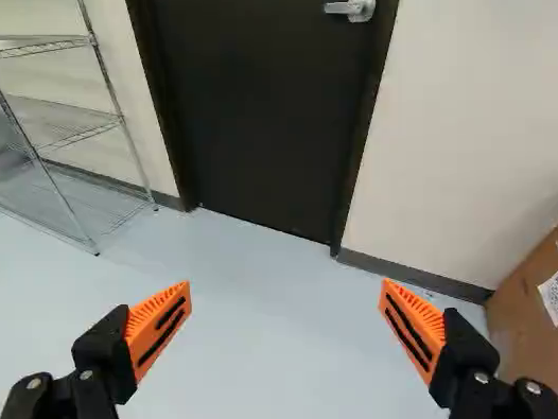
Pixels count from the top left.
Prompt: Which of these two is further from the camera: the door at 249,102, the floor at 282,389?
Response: The door.

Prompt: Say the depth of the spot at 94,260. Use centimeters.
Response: Approximately 127.0 centimeters.

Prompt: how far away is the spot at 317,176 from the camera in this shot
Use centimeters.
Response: Approximately 118.1 centimeters.

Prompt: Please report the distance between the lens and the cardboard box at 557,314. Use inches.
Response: Approximately 25.8 inches.

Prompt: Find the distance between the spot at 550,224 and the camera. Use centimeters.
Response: Approximately 81.0 centimeters.

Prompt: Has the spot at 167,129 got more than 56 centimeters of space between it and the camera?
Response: Yes.

